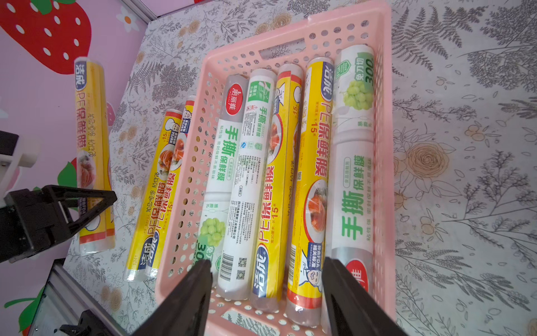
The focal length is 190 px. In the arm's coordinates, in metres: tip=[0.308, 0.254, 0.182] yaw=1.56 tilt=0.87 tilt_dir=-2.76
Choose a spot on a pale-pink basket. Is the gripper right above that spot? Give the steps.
Pale-pink basket: pixel (344, 27)
Spot straight below the gripper: (314, 251)
Offset right in the picture ≈ 0.058 m
Offset up in the picture ≈ 0.234 m
Picture right, in the arm's axes = (cos(yaw), sin(yaw)) = (cos(1.56), sin(1.56)) = (0.011, 1.000)
Picture up, in the arm's axes = (-sin(yaw), cos(yaw)) = (-1.000, 0.011)
Move = offset right · picture right + offset up · picture up = 0.058 · (0.011, 1.000) + 0.234 · (-1.000, 0.011) = (-0.233, 0.061) m
Goal = tip + move = (0.308, 0.254) + (-0.233, 0.061) = (0.075, 0.315) m
Distance to move = √((-0.233)² + 0.061²) = 0.241 m
Lined up (within 0.02 m)? 0.241 ≥ 0.02, so no
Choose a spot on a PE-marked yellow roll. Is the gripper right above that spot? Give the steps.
PE-marked yellow roll: pixel (148, 217)
Spot straight below the gripper: (314, 251)
Offset right in the picture ≈ -0.304 m
Offset up in the picture ≈ 0.041 m
Picture right, in the arm's axes = (cos(yaw), sin(yaw)) = (cos(1.56), sin(1.56)) = (0.011, 1.000)
Picture up, in the arm's axes = (-sin(yaw), cos(yaw)) = (-1.000, 0.011)
Move = offset right · picture right + offset up · picture up = -0.304 · (0.011, 1.000) + 0.041 · (-1.000, 0.011) = (-0.044, -0.304) m
Goal = tip + move = (0.308, 0.254) + (-0.044, -0.304) = (0.264, -0.050) m
Distance to move = √((-0.044)² + (-0.304)²) = 0.307 m
Lined up (within 0.02 m)? 0.307 ≥ 0.02, so no
